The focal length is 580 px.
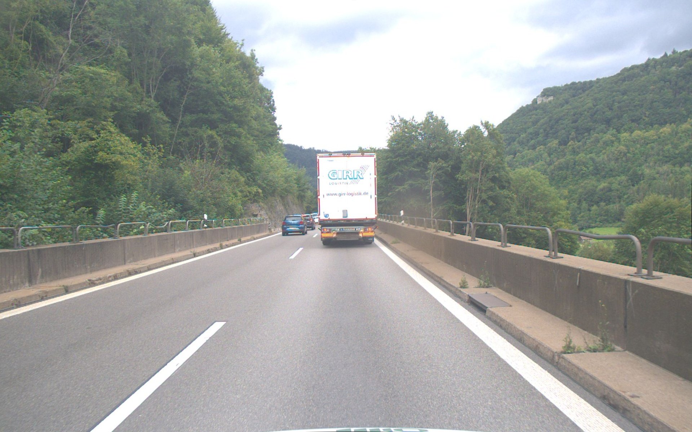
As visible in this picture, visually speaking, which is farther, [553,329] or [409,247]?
[409,247]

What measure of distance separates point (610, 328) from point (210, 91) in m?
49.1

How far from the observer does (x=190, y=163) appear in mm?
47487

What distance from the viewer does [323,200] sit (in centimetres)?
2431

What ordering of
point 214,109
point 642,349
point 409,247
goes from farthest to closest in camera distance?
1. point 214,109
2. point 409,247
3. point 642,349

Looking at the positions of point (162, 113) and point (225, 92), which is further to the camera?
point (225, 92)

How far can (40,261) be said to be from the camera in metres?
11.6

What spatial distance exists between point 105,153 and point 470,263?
82.6 feet

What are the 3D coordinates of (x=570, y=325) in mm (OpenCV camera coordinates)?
(2656, 1316, 7066)

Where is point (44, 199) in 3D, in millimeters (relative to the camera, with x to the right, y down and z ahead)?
(-9334, -377, 17682)

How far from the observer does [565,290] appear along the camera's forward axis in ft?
24.7

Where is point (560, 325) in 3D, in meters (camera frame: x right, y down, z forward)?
(2.56, 1.32, 7.14)

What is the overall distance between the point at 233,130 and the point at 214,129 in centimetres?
187

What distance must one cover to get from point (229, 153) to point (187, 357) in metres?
48.2

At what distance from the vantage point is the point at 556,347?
6049mm

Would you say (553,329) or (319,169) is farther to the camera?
(319,169)

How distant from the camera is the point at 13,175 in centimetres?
1694

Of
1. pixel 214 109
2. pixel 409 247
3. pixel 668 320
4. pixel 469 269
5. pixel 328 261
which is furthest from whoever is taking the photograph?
pixel 214 109

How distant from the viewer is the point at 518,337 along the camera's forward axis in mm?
7131

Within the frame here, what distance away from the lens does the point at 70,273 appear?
12.9m

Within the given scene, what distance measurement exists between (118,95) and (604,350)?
41.1 meters

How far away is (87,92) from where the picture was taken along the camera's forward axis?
38172 millimetres

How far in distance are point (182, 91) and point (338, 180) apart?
37.1 metres
